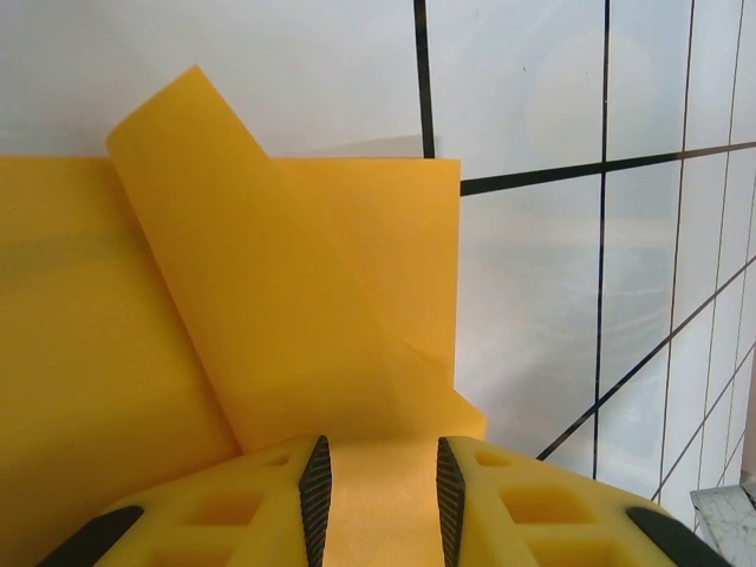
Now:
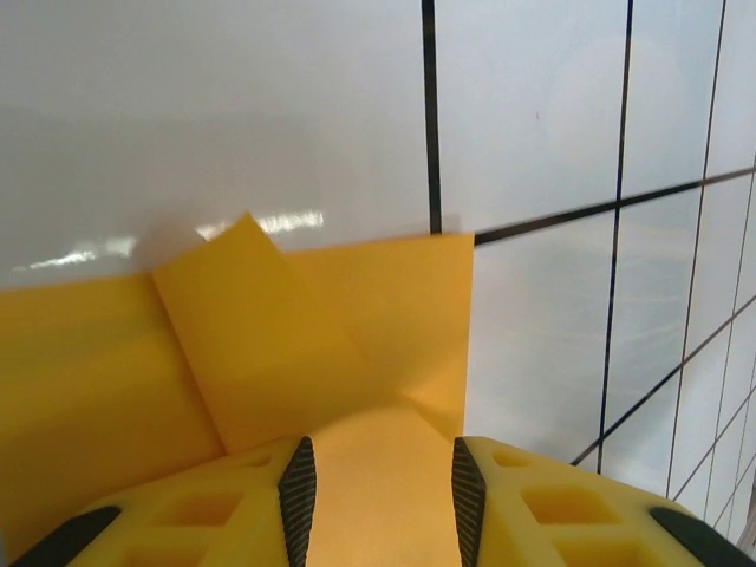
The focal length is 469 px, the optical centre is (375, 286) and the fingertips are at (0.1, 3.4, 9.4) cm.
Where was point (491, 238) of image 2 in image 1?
[477, 190]
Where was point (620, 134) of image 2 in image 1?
[603, 96]
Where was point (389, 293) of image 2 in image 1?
[381, 216]
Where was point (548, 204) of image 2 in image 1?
[535, 160]
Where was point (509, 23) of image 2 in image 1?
out of view
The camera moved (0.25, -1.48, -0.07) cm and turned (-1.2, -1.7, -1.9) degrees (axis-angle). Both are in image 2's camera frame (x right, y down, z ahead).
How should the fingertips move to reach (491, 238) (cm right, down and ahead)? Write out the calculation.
In image 1: (477, 190)
Lens distortion: small
Without the rotation = (477, 190) rotated by (1.2, 1.7, 1.9) degrees = (496, 183)
Disparity in y = 183 - 238 = -55 px
Pixels from centre = 183 - 286 = -103 px
Depth = (focal length * move down - pixels from centre * move ahead) / disparity = (469 * (-1.48) - (-103) * (-0.07)) / (-55) = (-694.12 - 7.21) / (-55) = -701.33 / (-55) = 12.8 cm
Right of the camera = (x - centre x) * depth / focal length = (491 - 375) * 12.8 / 469 = 3.2 cm
Down from the camera = (y - centre y) * depth / focal length = (238 - 286) * 12.8 / 469 = -1.3 cm
Offset = (right, down, depth) - fingertips = (3.2, -1.3, 12.8) - (0.1, 3.4, 9.4) = (3.1, -4.7, 3.4) cm
Is that point where the fingertips would close? no
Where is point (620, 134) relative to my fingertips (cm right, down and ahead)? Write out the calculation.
In image 1: (603, 96)
Lens distortion: small
Without the rotation = (603, 96) rotated by (1.2, 1.7, 1.9) degrees = (629, 90)
Disparity in y = 90 - 134 = -44 px
Pixels from centre = 90 - 286 = -196 px
Depth = (focal length * move down - pixels from centre * move ahead) / disparity = (469 * (-1.48) - (-196) * (-0.07)) / (-44) = (-694.12 - 13.72) / (-44) = -707.84 / (-44) = 16.1 cm
Right of the camera = (x - centre x) * depth / focal length = (620 - 375) * 16.1 / 469 = 8.4 cm
Down from the camera = (y - centre y) * depth / focal length = (134 - 286) * 16.1 / 469 = -5.2 cm
Offset = (right, down, depth) - fingertips = (8.4, -5.2, 16.1) - (0.1, 3.4, 9.4) = (8.3, -8.6, 6.7) cm
Is that point where the fingertips would close? no
